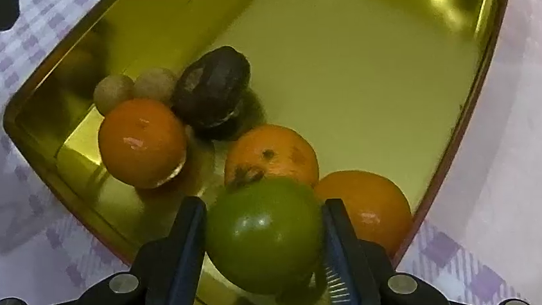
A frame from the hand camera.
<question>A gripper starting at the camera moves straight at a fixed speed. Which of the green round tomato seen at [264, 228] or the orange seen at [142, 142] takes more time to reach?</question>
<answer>The orange</answer>
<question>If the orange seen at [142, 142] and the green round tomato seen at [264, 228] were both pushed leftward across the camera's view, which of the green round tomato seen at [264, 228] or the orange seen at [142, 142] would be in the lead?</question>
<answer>The orange</answer>
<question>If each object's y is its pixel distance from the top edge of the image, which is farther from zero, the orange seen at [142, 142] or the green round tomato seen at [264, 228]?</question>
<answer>The green round tomato</answer>
